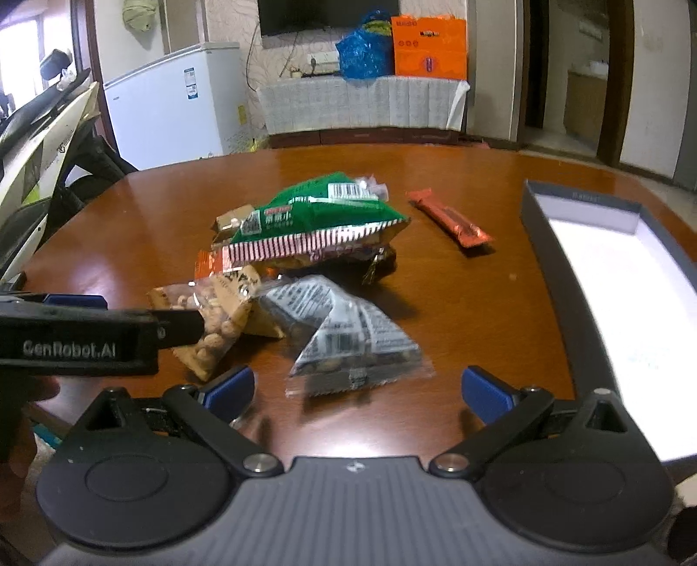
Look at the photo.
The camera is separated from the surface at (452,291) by nine inches.
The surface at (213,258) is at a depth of ten inches.
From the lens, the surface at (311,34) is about sixty-eight inches away.
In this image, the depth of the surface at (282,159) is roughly twenty inches.
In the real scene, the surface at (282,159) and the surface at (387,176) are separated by eight inches, point to point.
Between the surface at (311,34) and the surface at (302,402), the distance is ninety-four inches.
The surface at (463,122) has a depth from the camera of seventy-eight inches.
